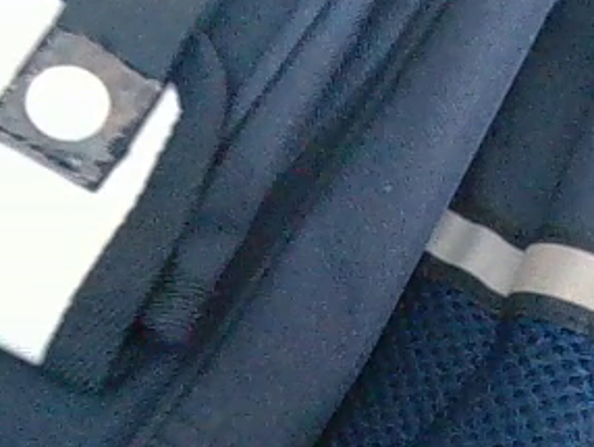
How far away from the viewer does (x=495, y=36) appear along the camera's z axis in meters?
0.160

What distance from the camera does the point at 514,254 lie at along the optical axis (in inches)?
6.33

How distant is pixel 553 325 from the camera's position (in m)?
0.148

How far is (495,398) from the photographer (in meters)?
0.147
